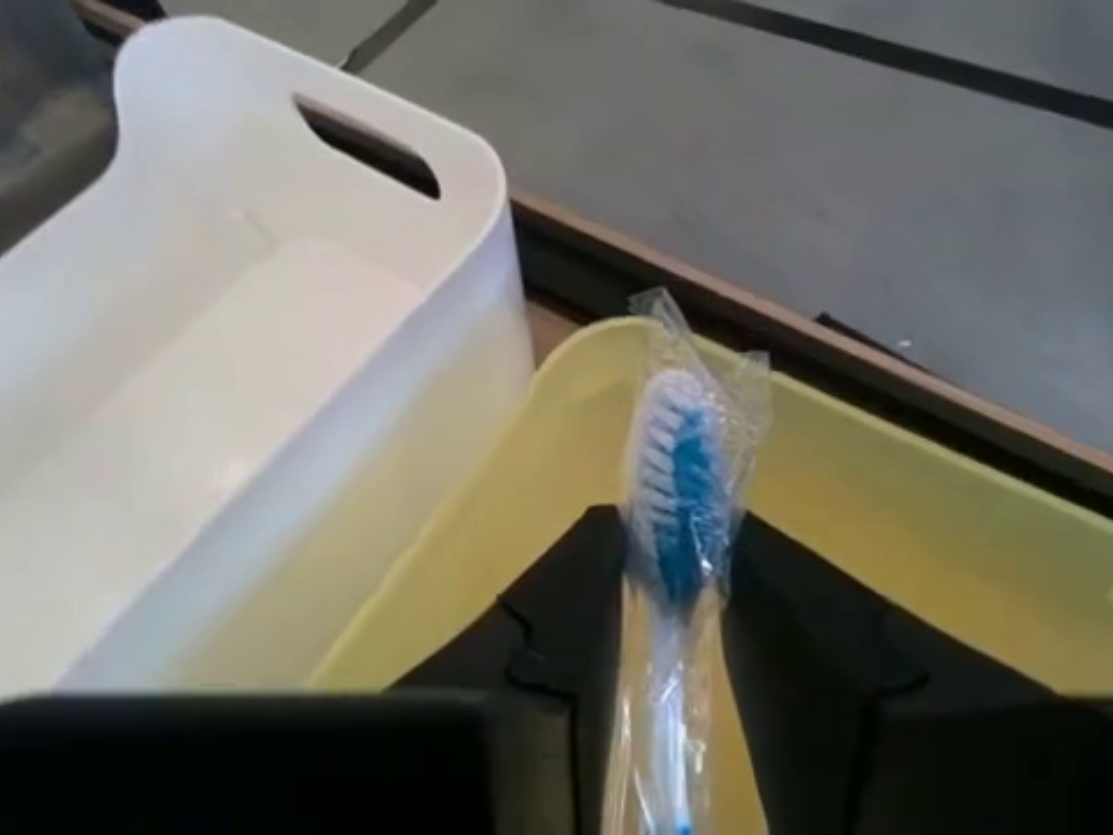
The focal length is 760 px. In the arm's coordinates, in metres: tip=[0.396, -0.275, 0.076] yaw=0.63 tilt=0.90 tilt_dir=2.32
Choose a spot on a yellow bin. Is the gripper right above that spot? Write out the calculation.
Yellow bin: pixel (979, 546)
Where the gripper would land: (676, 541)
Gap right in the image ~ 0.059 m
Gap up in the image ~ 0.014 m
Image right, in the arm's axes = (cos(yaw), sin(yaw)) = (cos(0.63), sin(0.63)) = (0.808, 0.589)
Image up, in the arm's axes = (-sin(yaw), cos(yaw)) = (-0.589, 0.808)
Move = gap right * image right + gap up * image up = 0.059 * (0.808, 0.589) + 0.014 * (-0.589, 0.808) = (0.039, 0.046) m
Goal = tip + move = (0.396, -0.275) + (0.039, 0.046) = (0.435, -0.229) m
Distance to move = sqrt(0.039**2 + 0.046**2) = 0.060 m
Lined up (within 0.02 m)? 0.060 >= 0.02, so no
